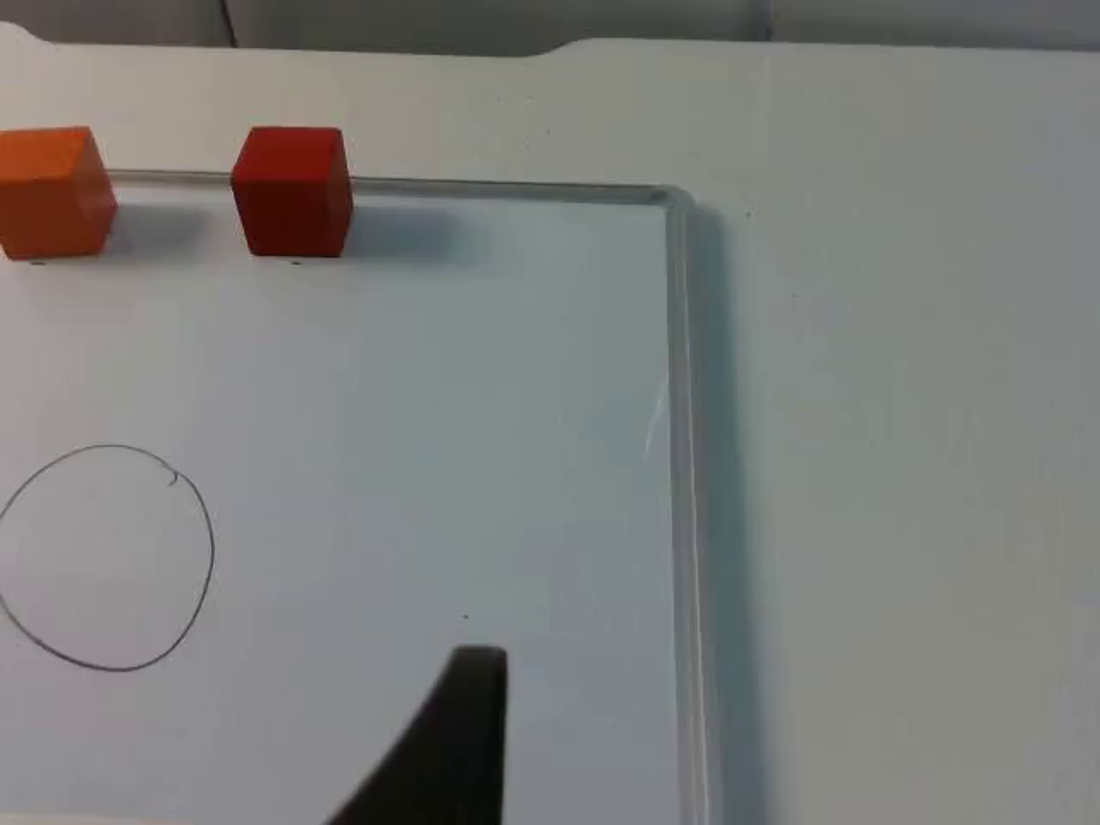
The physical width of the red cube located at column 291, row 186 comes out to 6.1 cm.
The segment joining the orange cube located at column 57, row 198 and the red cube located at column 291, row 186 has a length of 12.2 cm.
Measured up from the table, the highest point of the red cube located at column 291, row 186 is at 6.0 cm.
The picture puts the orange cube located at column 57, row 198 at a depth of 54.4 cm.
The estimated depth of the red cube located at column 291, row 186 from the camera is 53.5 cm.
